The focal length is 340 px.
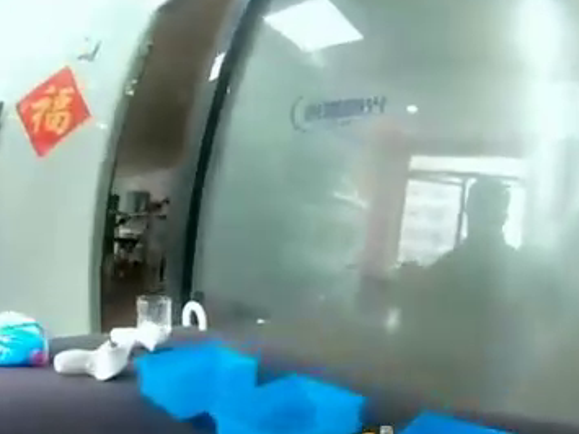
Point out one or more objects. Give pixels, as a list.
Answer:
- bins [196, 374]

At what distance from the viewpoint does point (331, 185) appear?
2.254 feet

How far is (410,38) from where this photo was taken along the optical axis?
624 mm

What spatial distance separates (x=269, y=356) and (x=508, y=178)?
557 mm

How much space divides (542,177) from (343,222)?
14.52 inches

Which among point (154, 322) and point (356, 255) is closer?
point (356, 255)

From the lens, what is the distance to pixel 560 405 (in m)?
0.351

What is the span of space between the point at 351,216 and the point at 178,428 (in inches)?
18.37

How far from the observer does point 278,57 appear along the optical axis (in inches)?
34.31

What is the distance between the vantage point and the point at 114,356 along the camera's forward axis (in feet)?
1.562

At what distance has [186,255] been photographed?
3.050 feet

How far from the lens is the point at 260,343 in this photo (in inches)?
29.63

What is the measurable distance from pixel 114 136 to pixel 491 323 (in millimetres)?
1825

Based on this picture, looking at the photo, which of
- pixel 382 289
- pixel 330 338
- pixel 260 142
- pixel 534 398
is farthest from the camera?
pixel 260 142

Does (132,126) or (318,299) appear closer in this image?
(318,299)

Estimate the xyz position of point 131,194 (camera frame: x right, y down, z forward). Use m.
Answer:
(-0.949, -0.162, 1.904)

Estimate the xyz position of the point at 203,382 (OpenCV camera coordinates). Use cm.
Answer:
(-12.4, 20.4, 40.7)

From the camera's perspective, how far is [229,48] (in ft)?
3.177
